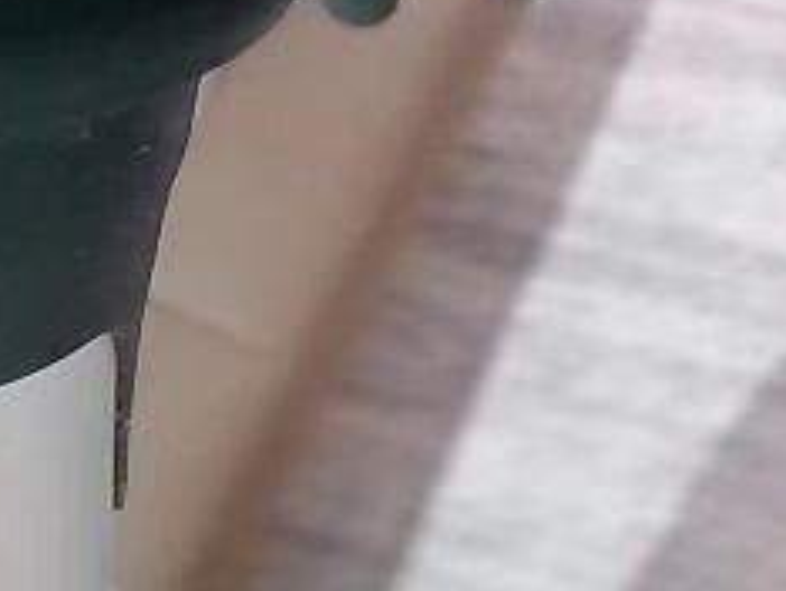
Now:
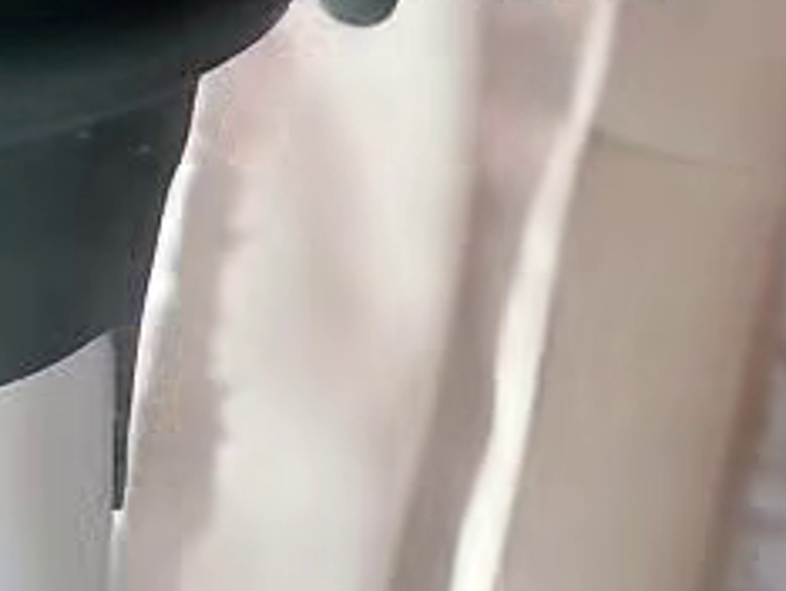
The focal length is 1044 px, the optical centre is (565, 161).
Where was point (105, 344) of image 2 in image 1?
on the gripper
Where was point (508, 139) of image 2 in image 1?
out of view
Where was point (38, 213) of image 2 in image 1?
on the gripper
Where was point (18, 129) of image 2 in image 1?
on the gripper
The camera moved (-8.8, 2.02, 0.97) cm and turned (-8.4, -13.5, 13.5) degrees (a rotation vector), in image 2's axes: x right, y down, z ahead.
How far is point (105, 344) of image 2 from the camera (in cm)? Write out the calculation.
Match in image 1: it moves with the camera, so can't triangulate
Estimated depth: about 7.6 cm
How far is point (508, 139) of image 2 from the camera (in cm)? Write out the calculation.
Match in image 1: out of view, so can't triangulate
Estimated depth: about 38.5 cm
